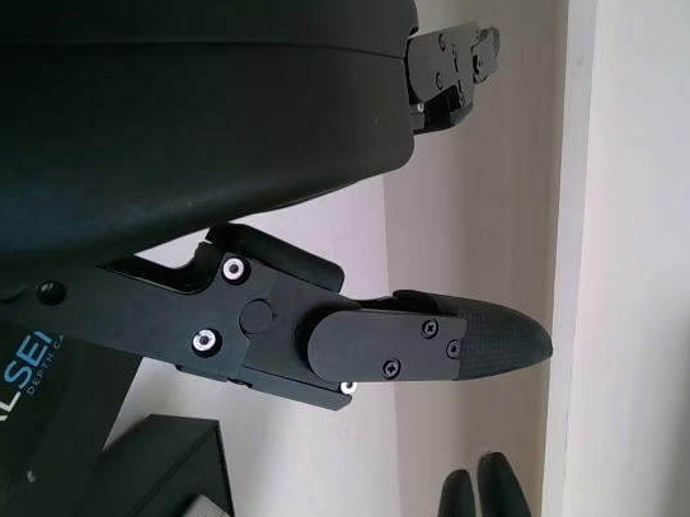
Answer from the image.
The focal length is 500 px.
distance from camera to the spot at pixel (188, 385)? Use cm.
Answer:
24
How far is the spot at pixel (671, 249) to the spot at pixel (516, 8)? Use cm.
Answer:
35
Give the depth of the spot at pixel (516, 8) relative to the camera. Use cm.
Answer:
46
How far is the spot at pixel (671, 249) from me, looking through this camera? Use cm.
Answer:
58
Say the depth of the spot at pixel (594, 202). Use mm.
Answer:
572
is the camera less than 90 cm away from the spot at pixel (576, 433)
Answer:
Yes
